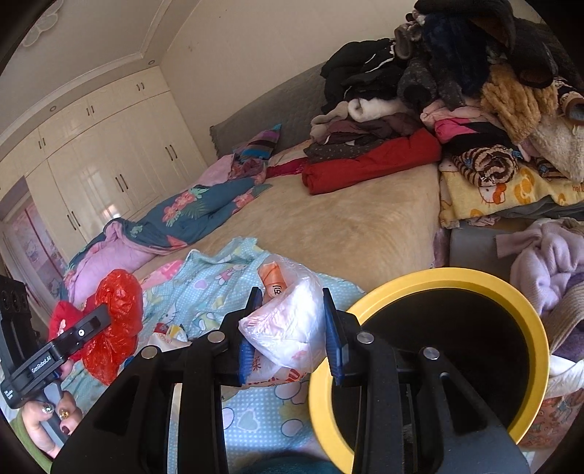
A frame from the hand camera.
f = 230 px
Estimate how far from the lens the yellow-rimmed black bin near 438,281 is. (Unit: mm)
244 millimetres.
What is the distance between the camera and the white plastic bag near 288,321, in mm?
81 millimetres.
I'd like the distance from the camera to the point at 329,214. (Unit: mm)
618 millimetres.
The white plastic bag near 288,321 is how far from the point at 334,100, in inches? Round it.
41 inches.
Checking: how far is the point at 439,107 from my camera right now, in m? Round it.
0.51 metres.
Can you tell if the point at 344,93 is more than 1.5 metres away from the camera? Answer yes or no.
No.
